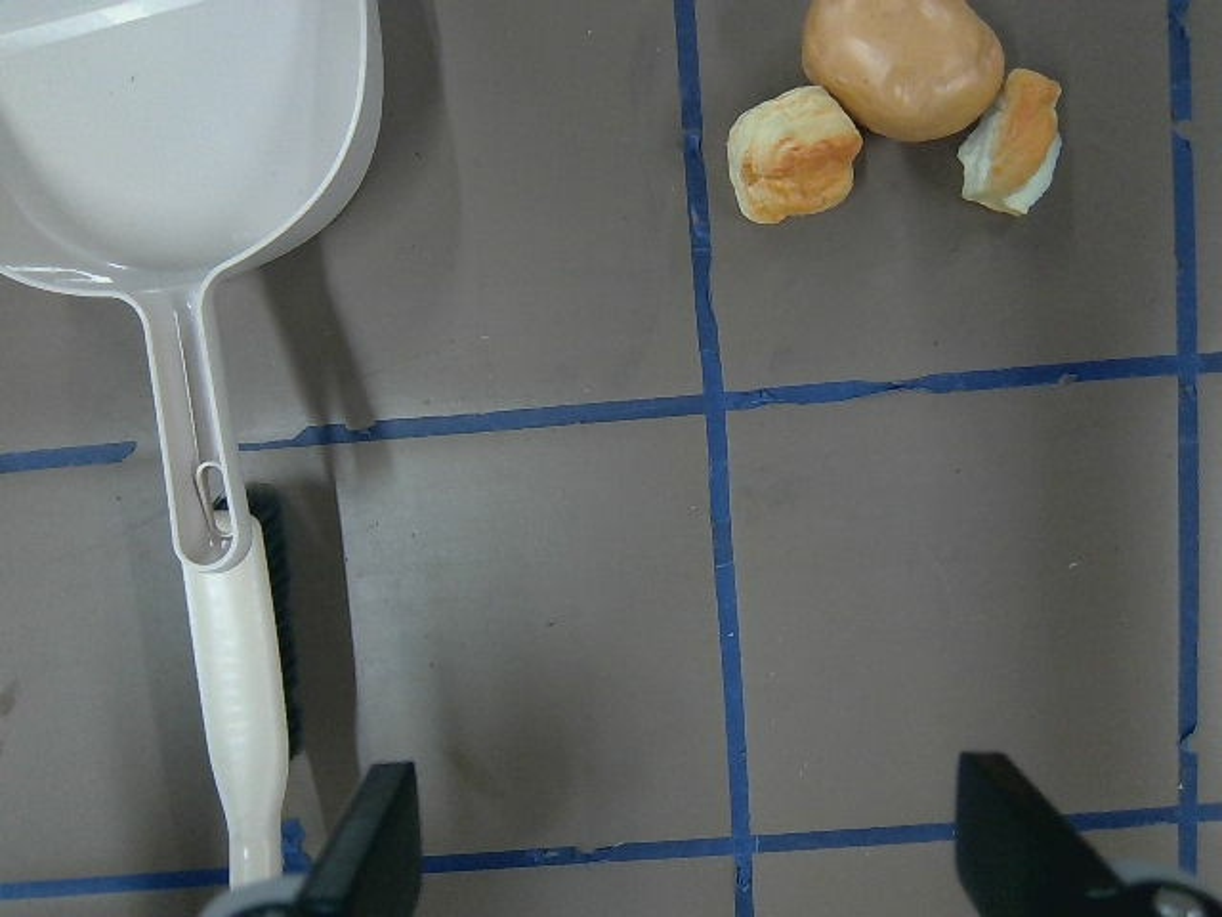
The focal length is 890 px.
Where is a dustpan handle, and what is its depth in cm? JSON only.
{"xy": [180, 319], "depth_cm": 39.3}
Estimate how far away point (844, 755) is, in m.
0.47
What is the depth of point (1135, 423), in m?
0.45
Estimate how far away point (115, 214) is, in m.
0.45
